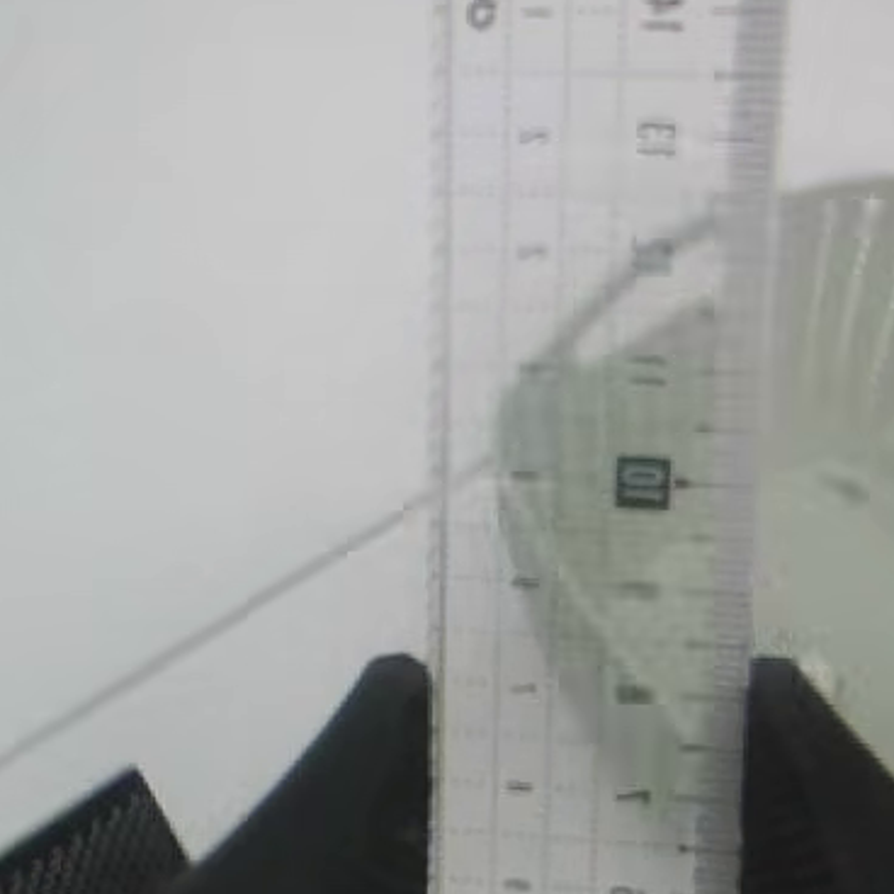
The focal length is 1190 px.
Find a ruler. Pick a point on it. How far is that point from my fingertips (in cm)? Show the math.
Where the fingertips would meet: at (581, 747), depth ≈ 12.0 cm
Ruler: at (610, 20), depth ≈ 10.6 cm
Ahead = object depth - fingertip depth = 10.6 - 12.0 = -1.4 cm
Right of the fingertips ≈ 0.2 cm
Down from the fingertips ≈ -6.8 cm
Distance = √(ahead² + right² + down²) = √((-1.4)² + 0.2² + (-6.8)²) = 6.9 cm
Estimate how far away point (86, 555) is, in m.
0.338
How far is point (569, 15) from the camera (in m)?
0.107
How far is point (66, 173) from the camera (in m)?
0.436
